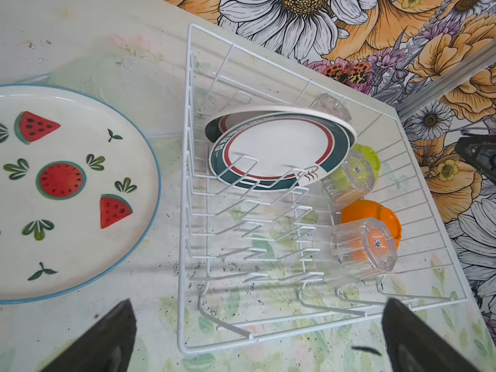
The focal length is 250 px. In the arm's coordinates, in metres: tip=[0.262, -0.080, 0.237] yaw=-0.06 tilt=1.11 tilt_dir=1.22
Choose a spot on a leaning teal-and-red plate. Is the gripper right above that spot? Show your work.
Leaning teal-and-red plate: at (280, 154)
Going straight down, the gripper lands at: (147, 334)
Gap right in the image ≈ 0.106 m
Gap up in the image ≈ 0.188 m
Image right, in the arm's axes = (cos(yaw), sin(yaw)) = (cos(-0.06), sin(-0.06)) = (0.998, -0.060)
Image up, in the arm's axes = (-sin(yaw), cos(yaw)) = (0.060, 0.998)
Move = gap right * image right + gap up * image up = 0.106 * (0.998, -0.060) + 0.188 * (0.060, 0.998) = (0.117, 0.181) m
Goal = tip + move = (0.262, -0.080) + (0.117, 0.181) = (0.379, 0.101) m
Length of the move = sqrt(0.117^2 + 0.181^2) = 0.216 m
Lined up (within 0.02 m)? 0.216 >= 0.02, so no
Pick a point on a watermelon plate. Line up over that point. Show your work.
Watermelon plate: at (27, 188)
Going straight down, the gripper lands at: (147, 334)
Gap right in the image ≈ -0.137 m
Gap up in the image ≈ 0.110 m
Image right, in the arm's axes = (cos(yaw), sin(yaw)) = (cos(-0.06), sin(-0.06)) = (0.998, -0.060)
Image up, in the arm's axes = (-sin(yaw), cos(yaw)) = (0.060, 0.998)
Move = gap right * image right + gap up * image up = -0.137 * (0.998, -0.060) + 0.110 * (0.060, 0.998) = (-0.130, 0.118) m
Goal = tip + move = (0.262, -0.080) + (-0.130, 0.118) = (0.132, 0.038) m
Length of the move = sqrt((-0.130)^2 + 0.118^2) = 0.176 m
Lined up before moving (within 0.02 m)? 0.176 >= 0.02, so no
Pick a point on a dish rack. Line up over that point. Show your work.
Dish rack: at (253, 236)
Going straight down, the gripper lands at: (147, 334)
Gap right in the image ≈ 0.121 m
Gap up in the image ≈ 0.116 m
Image right, in the arm's axes = (cos(yaw), sin(yaw)) = (cos(-0.06), sin(-0.06)) = (0.998, -0.060)
Image up, in the arm's axes = (-sin(yaw), cos(yaw)) = (0.060, 0.998)
Move = gap right * image right + gap up * image up = 0.121 * (0.998, -0.060) + 0.116 * (0.060, 0.998) = (0.128, 0.109) m
Goal = tip + move = (0.262, -0.080) + (0.128, 0.109) = (0.390, 0.029) m
Length of the move = sqrt(0.128^2 + 0.109^2) = 0.168 m
Lined up before moving (within 0.02 m)? 0.168 >= 0.02, so no
